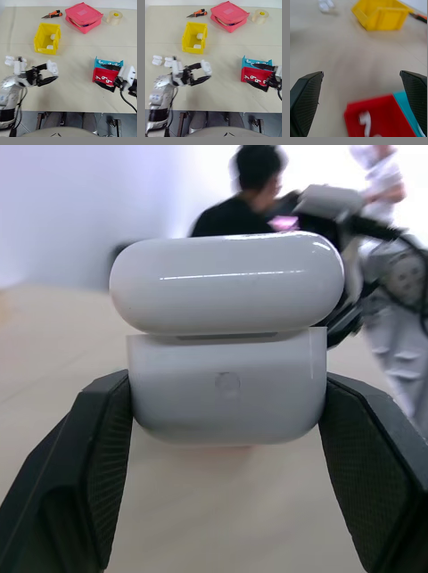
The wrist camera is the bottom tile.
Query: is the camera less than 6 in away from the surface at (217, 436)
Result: yes
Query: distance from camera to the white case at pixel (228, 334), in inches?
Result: About 3.4 in.
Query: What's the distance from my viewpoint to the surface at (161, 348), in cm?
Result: 8.7 cm or so.
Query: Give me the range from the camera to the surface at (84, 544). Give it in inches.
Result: It's about 2.5 in away.
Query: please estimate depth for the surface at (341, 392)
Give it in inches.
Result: I'd estimate 3.3 in.
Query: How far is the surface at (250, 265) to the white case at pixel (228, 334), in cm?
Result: roughly 1.7 cm
